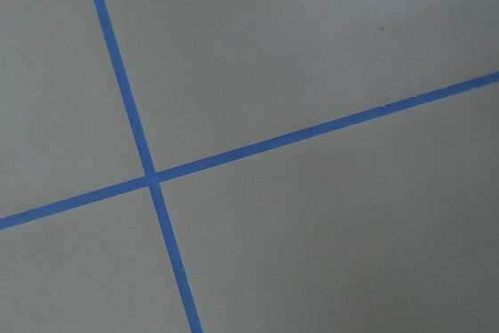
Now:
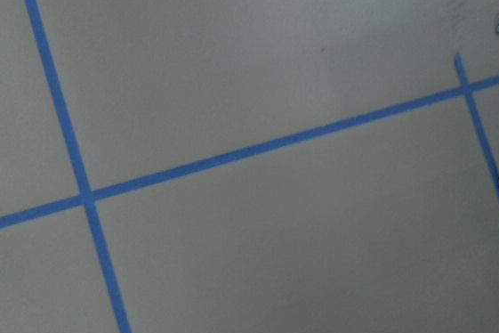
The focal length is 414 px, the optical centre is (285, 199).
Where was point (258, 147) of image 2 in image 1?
[316, 128]
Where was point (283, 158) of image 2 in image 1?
[342, 139]
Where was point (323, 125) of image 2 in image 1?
[383, 106]
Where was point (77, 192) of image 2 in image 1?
[143, 174]
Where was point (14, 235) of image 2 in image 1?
[85, 214]
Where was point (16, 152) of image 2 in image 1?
[86, 136]
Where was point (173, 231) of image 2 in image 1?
[234, 212]
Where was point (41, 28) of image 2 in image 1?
[108, 15]
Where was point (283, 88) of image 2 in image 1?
[342, 69]
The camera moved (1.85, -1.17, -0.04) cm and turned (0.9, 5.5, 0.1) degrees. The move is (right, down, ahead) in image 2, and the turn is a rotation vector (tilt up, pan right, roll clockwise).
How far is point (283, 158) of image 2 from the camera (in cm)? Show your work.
Match in image 1: (342, 139)
Lens distortion: small
Without the rotation = (342, 139) rotated by (-0.9, -5.5, -0.1) degrees = (302, 146)
Shift in x = 302 - 283 = 19 px
Pixels from centre = 302 - 285 = 17 px
Depth = (focal length * move right - pixels from centre * move ahead) / shift = (414 * 1.85 - 17 * (-0.04)) / 19 = (765.9 - (-0.68)) / 19 = 766.58 / 19 = 40.3 cm
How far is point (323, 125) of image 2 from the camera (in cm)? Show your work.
Match in image 1: (383, 106)
Lens distortion: small
Without the rotation = (383, 106) rotated by (-0.9, -5.5, -0.1) degrees = (341, 114)
Shift in x = 341 - 323 = 18 px
Pixels from centre = 341 - 285 = 56 px
Depth = (focal length * move right - pixels from centre * move ahead) / shift = (414 * 1.85 - 56 * (-0.04)) / 18 = (765.9 - (-2.24)) / 18 = 768.14 / 18 = 42.7 cm
